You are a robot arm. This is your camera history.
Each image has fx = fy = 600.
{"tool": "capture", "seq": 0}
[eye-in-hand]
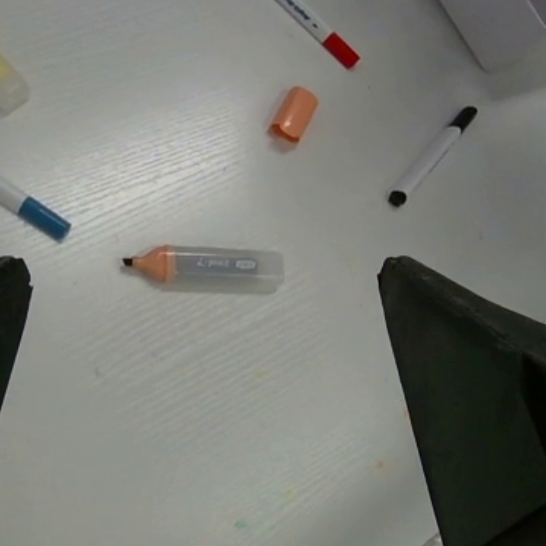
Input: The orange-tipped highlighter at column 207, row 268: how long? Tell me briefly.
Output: 103 millimetres, roughly.
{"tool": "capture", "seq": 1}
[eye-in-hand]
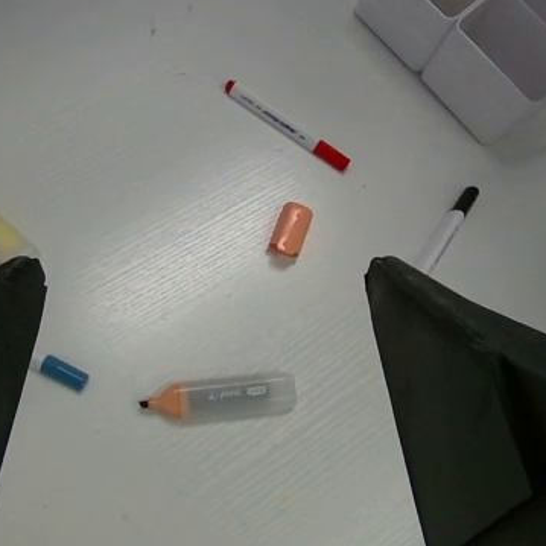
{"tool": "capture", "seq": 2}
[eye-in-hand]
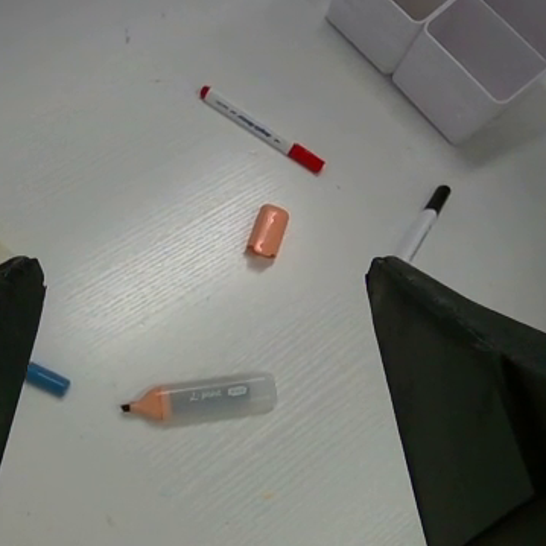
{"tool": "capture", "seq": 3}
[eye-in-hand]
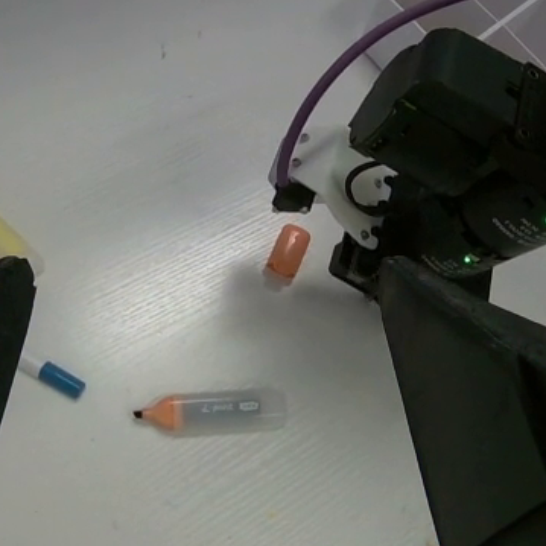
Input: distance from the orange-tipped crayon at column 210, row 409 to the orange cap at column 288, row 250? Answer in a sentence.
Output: They're about 131 millimetres apart.
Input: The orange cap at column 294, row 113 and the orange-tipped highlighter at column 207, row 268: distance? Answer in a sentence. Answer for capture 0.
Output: It's about 132 millimetres.
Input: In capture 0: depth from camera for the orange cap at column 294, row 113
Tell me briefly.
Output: Estimated at 424 millimetres.
